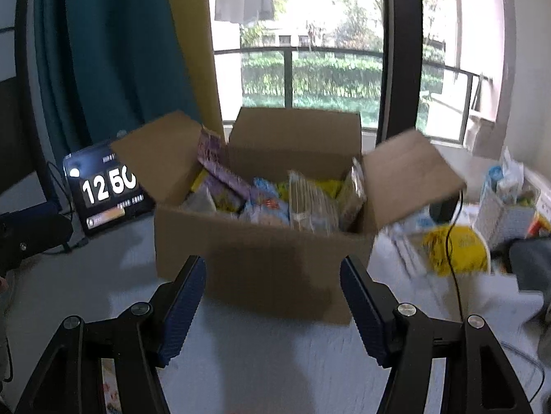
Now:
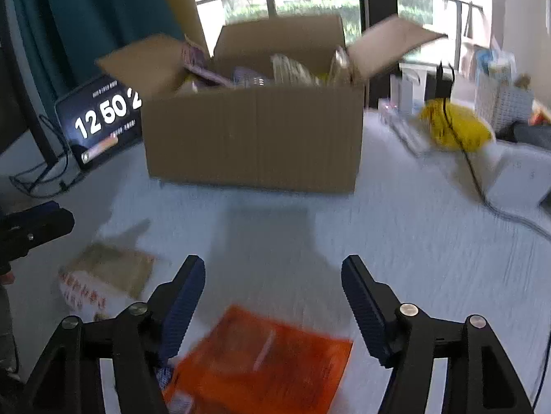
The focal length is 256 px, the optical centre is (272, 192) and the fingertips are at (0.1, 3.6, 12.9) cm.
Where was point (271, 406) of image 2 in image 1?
out of view
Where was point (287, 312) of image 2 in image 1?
out of view
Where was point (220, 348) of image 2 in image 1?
out of view
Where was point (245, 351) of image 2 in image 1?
out of view
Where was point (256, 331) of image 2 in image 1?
out of view
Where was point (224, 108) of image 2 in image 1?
[240, 239]
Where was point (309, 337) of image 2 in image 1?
out of view
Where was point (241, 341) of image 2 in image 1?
out of view
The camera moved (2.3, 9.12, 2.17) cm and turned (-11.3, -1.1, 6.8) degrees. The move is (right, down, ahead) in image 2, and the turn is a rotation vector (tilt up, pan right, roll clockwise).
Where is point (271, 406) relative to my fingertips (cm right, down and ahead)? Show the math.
Match in image 1: out of view, so can't triangulate
Estimated depth ~ 11.8 cm
Right of the camera ~ 0.0 cm
Down from the camera ~ 13.4 cm
From the fingertips = (right, down, depth) - fingertips = (0.0, 13.4, 11.8) - (0.1, 3.6, 12.9) = (-0.1, 9.8, -1.1) cm
Would the fingertips close on that exact spot? no
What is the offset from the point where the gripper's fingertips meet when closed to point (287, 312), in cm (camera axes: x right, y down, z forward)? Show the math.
Match in image 1: out of view, so can't triangulate
Estimated depth ~ 19.8 cm
Right of the camera ~ 1.2 cm
Down from the camera ~ 10.1 cm
From the fingertips = (right, down, depth) - fingertips = (1.2, 10.1, 19.8) - (0.1, 3.6, 12.9) = (1.1, 6.5, 6.9) cm
Would the fingertips close on that exact spot? no
